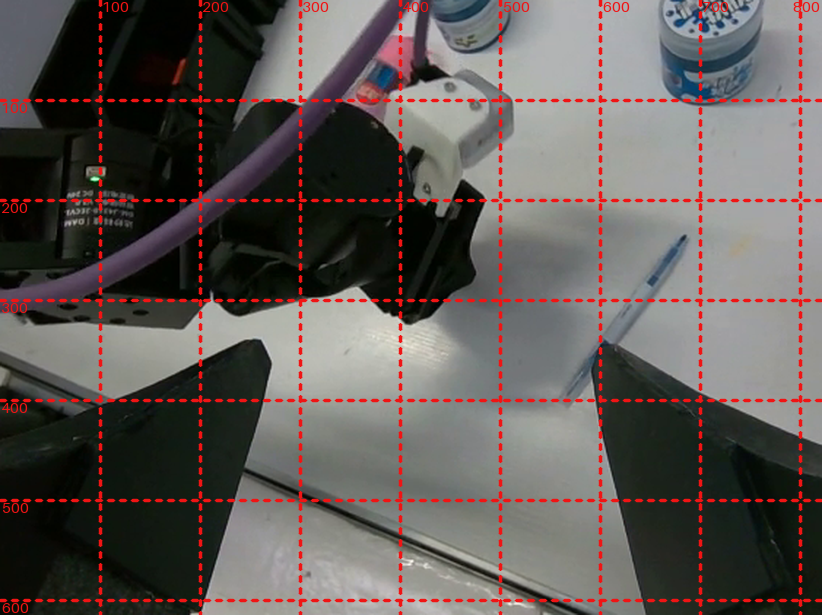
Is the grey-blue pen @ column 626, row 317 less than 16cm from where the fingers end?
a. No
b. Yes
a.
